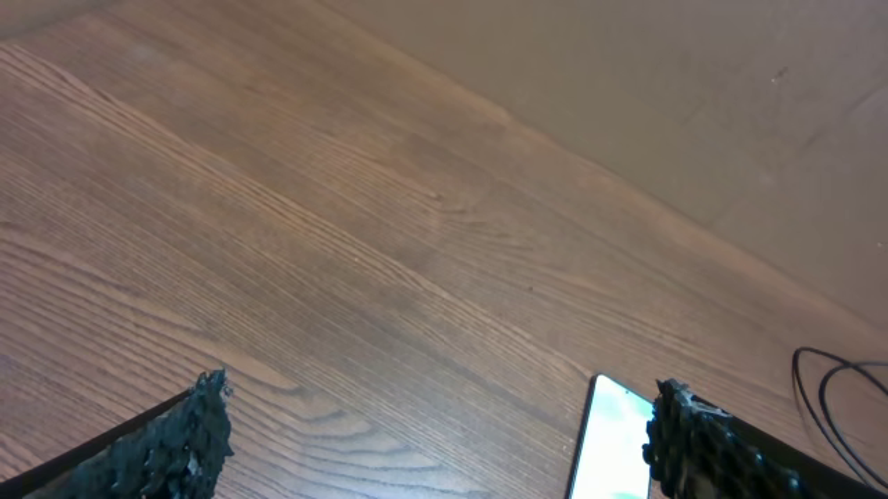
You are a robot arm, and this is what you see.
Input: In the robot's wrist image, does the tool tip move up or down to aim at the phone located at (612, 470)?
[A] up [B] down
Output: B
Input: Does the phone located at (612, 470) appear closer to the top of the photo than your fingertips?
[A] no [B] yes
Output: A
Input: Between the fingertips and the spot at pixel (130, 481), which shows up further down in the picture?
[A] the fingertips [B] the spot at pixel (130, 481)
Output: B
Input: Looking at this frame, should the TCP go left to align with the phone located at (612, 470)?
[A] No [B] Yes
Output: A
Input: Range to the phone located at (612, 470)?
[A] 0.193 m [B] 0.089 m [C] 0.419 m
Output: C
